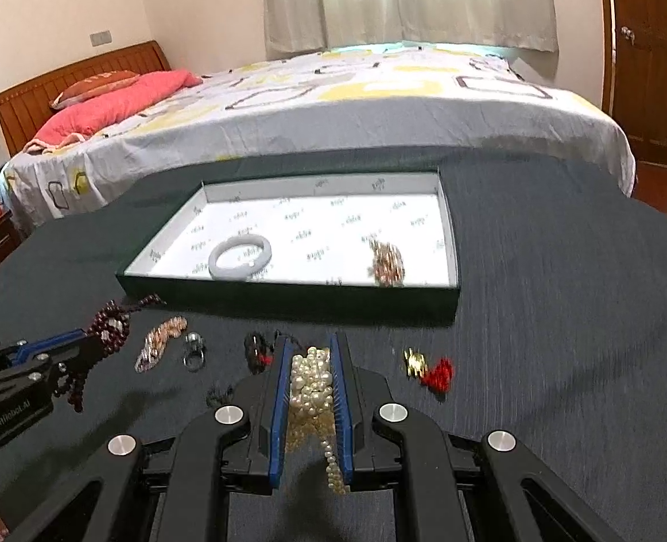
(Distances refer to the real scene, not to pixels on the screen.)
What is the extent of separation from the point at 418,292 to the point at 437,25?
1.831 meters

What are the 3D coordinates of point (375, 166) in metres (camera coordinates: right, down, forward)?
(0.068, -0.165, 0.538)

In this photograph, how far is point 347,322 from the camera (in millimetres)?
279

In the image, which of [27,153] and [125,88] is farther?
[125,88]

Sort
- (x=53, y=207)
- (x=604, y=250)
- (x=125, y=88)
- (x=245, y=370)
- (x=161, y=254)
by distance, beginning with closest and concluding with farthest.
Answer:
(x=245, y=370), (x=604, y=250), (x=161, y=254), (x=53, y=207), (x=125, y=88)

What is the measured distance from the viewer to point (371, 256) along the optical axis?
0.337m

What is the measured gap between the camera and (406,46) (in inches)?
63.19

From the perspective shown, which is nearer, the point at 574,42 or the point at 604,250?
the point at 604,250

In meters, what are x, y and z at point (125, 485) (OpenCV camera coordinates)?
(-0.040, 0.043, 0.051)

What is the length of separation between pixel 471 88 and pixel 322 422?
72.0cm

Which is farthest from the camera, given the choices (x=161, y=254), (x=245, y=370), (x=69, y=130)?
(x=69, y=130)

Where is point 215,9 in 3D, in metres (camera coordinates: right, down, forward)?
(-0.713, -1.636, 1.662)

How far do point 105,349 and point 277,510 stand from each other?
0.474 feet

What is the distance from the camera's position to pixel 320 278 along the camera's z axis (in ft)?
1.060

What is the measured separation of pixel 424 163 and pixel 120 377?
19.66 inches

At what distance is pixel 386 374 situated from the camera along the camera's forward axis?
0.235 meters

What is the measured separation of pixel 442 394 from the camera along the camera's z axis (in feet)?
0.705

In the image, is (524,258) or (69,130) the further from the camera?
(69,130)

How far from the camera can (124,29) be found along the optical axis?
1.559 m

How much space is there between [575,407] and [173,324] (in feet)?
1.076

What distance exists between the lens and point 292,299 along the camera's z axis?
0.925 feet

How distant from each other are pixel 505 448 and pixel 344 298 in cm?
20.8

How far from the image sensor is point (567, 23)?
49.71 inches
